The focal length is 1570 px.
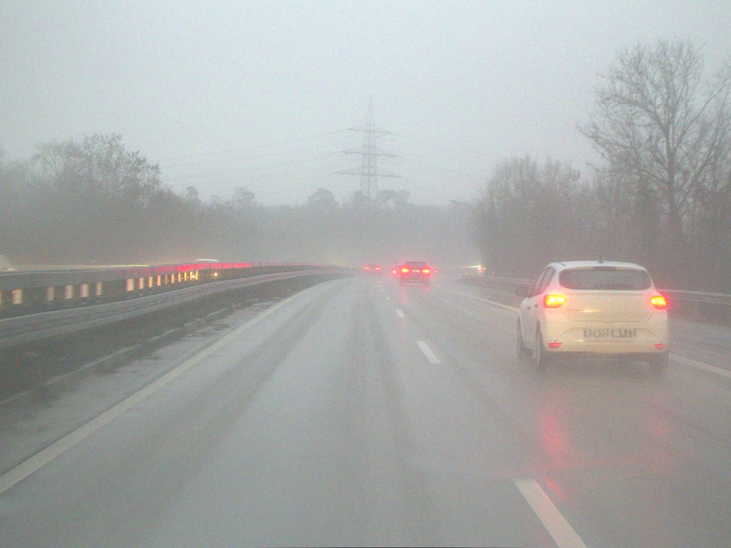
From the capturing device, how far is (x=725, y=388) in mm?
19001

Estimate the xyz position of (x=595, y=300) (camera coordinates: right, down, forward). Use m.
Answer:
(2.85, 0.32, 19.40)

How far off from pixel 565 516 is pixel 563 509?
0.38 ft

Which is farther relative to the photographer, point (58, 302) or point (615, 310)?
point (58, 302)

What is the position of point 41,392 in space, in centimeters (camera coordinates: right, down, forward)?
(-324, 117, 1569)

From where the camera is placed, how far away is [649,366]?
63.0ft

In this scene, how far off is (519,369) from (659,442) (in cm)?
194

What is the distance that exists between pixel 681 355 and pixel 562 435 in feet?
5.78

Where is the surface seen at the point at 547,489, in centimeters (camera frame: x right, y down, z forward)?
(118, 139, 1014)

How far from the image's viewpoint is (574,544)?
841cm

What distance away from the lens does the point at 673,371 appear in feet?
63.2

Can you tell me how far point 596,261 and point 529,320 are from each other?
1.10 metres

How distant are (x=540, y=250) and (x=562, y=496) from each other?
989cm

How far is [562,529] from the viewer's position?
889cm

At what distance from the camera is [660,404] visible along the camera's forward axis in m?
19.3

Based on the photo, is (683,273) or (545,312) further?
(545,312)

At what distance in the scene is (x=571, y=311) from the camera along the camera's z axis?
63.7 feet

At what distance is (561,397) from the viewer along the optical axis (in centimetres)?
1929

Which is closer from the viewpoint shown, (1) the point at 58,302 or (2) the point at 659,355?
(2) the point at 659,355

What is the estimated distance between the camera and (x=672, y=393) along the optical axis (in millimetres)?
19215

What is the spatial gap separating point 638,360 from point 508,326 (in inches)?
65.0
